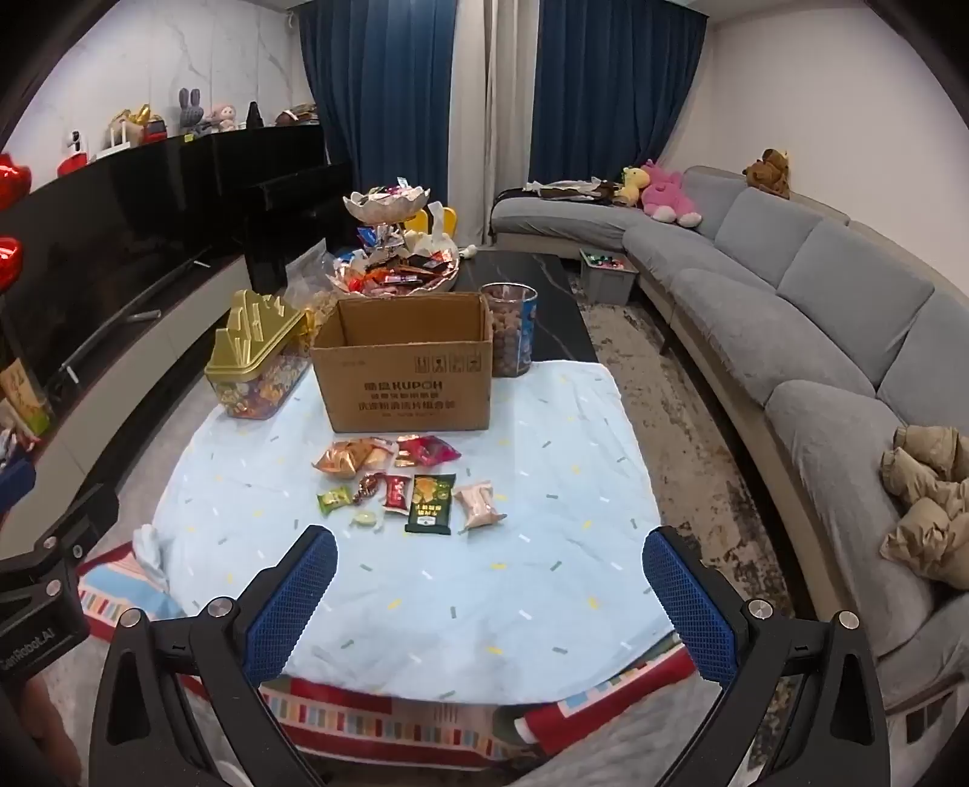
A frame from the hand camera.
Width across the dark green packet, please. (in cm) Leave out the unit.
4.6
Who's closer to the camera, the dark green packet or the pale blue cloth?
pale blue cloth
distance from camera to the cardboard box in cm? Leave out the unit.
44.8
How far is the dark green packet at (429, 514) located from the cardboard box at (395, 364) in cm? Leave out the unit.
18.6
